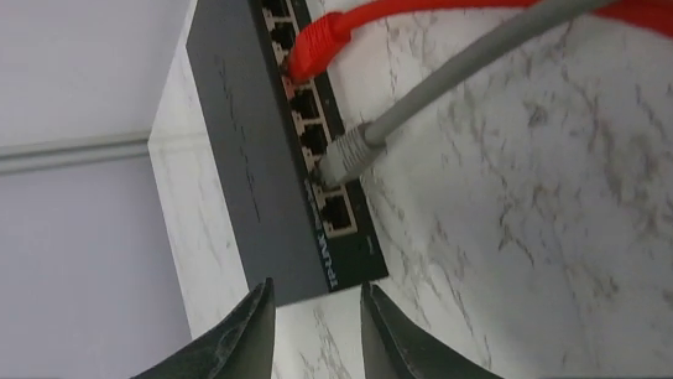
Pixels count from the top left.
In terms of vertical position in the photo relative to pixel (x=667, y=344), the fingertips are further up.
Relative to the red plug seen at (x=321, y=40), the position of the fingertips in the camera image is lower.
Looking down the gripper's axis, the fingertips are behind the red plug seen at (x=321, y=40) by 0.071 m.
